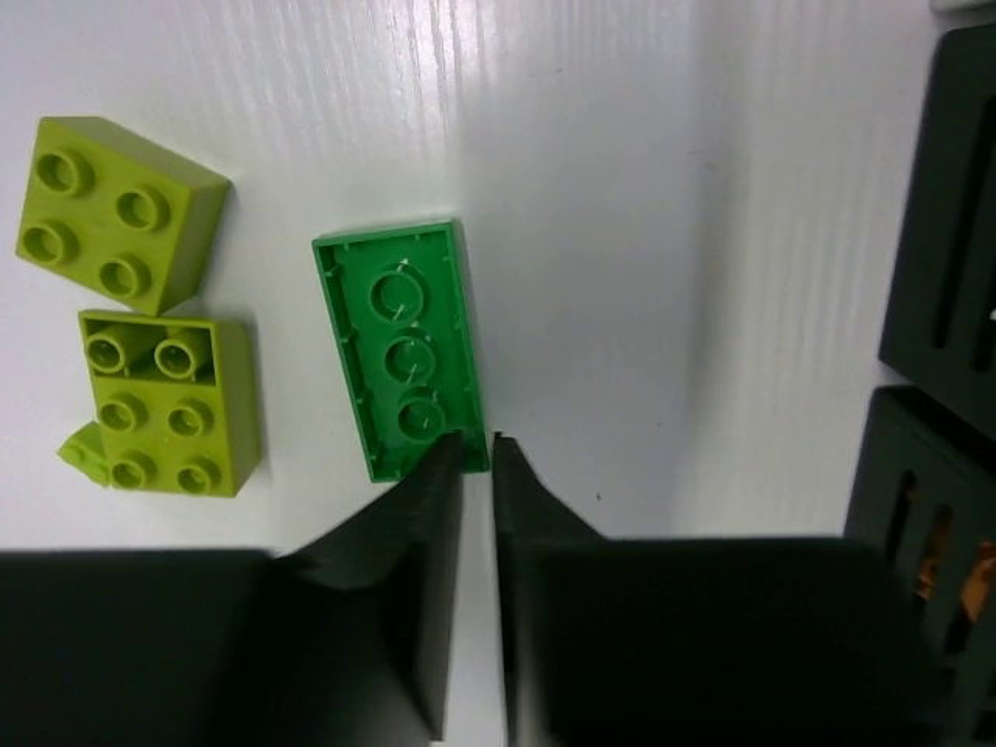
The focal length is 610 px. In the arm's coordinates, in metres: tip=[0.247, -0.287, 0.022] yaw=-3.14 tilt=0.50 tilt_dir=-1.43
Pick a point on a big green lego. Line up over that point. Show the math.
Big green lego: pixel (392, 287)
Spot straight below the gripper: (480, 431)
Offset right in the picture: about -0.020 m
Offset up in the picture: about 0.039 m
Picture right, in the arm's axes = (cos(yaw), sin(yaw)) = (cos(-3.14), sin(-3.14)) = (-1.000, -0.002)
Picture up, in the arm's axes = (-sin(yaw), cos(yaw)) = (0.002, -1.000)
Move = offset right * picture right + offset up * picture up = -0.020 * (-1.000, -0.002) + 0.039 * (0.002, -1.000) = (0.020, -0.039) m
Goal = tip + move = (0.247, -0.287) + (0.020, -0.039) = (0.267, -0.326) m
Length of the move = sqrt(0.020^2 + (-0.039)^2) = 0.044 m
Lined up before moving (within 0.02 m)? 0.044 >= 0.02, so no
